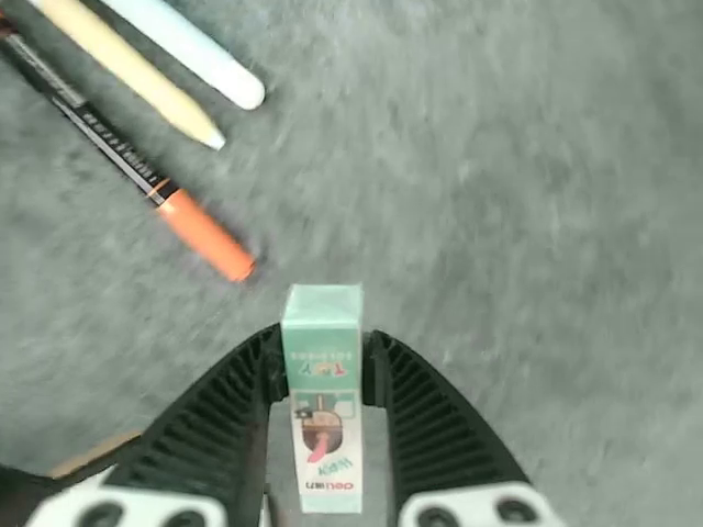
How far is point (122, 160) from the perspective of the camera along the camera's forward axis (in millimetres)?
174

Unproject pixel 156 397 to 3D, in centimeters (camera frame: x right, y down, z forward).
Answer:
(-9.3, 6.1, 22.5)

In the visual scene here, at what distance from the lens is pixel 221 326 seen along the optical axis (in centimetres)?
21.3

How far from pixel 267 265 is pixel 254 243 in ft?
0.035

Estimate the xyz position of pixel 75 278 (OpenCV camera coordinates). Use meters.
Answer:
(-0.117, 0.006, 0.202)

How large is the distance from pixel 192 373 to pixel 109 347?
0.120 ft

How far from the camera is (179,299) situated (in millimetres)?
207

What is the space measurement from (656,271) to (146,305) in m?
0.213

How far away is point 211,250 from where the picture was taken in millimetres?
189

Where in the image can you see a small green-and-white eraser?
(320, 313)

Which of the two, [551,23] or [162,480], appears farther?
[551,23]

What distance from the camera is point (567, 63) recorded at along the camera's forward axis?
0.574 feet

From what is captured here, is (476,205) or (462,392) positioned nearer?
(476,205)

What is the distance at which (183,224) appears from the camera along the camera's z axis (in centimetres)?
18.4

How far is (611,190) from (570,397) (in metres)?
0.098

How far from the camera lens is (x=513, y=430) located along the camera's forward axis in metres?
0.237

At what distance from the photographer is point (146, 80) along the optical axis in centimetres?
16.6

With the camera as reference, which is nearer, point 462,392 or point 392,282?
point 392,282
